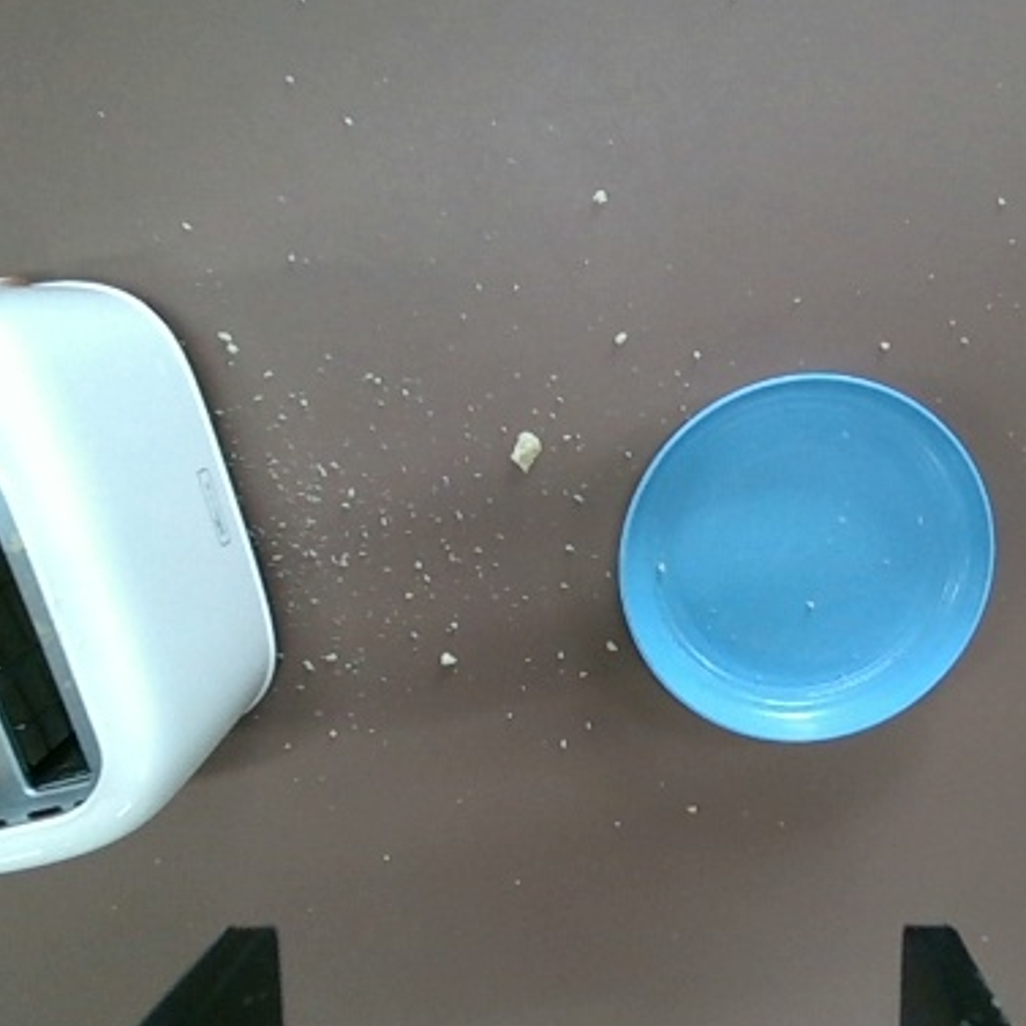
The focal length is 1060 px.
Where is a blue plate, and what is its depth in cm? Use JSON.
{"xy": [806, 532], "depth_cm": 56.3}
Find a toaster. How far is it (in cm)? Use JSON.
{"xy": [14, 431], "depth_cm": 37.2}
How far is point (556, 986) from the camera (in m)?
0.628
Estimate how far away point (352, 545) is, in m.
0.553
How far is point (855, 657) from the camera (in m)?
0.581
